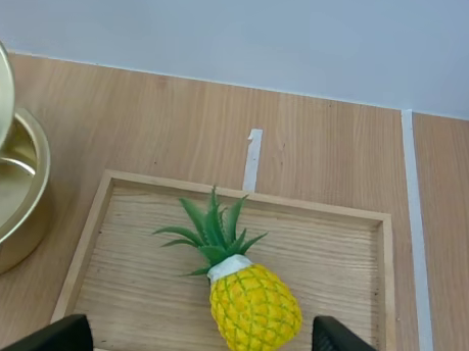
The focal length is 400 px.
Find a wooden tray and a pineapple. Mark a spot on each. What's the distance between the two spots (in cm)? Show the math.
Wooden tray: at (149, 316), depth ≈ 31.4 cm
Pineapple: at (254, 308), depth ≈ 26.6 cm
Offset across the image ≈ 8.4 cm
Depth offset = 31.4 − 26.6 = 4.8 cm
Straight-line distance = √(offset across the image² + depth offset²) = √(8.4² + 4.8²) = 9.7 cm
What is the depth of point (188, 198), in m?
0.363
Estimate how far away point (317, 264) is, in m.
0.344
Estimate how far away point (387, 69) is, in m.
0.400
